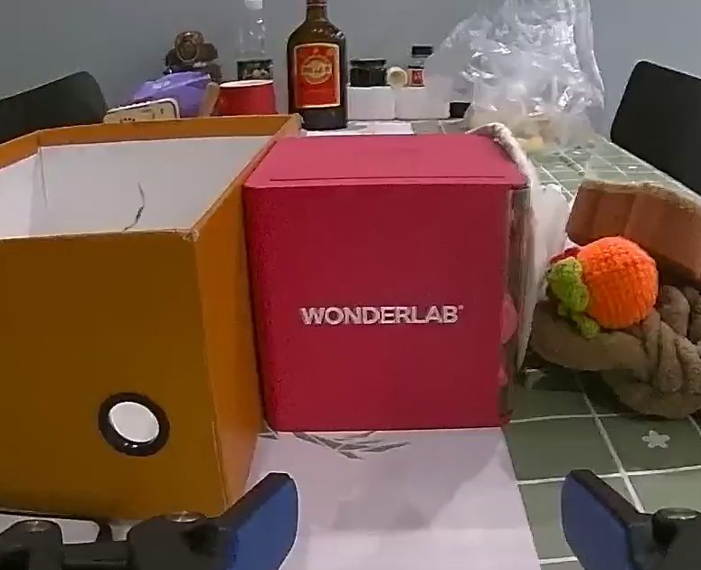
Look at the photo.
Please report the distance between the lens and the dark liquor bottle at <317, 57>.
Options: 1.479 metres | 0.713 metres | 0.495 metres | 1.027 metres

1.027 metres

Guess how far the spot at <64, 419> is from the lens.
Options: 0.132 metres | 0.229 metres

0.229 metres

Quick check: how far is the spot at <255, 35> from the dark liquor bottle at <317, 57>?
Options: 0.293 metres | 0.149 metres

0.149 metres

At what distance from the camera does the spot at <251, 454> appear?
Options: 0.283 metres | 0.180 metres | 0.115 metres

0.283 metres

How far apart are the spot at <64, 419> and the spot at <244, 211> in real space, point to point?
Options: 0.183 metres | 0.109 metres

0.109 metres

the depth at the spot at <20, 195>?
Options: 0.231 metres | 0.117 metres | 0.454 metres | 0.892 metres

0.454 metres

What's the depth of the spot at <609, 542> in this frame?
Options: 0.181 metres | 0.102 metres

0.102 metres

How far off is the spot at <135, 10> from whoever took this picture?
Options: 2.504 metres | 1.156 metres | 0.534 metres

1.156 metres

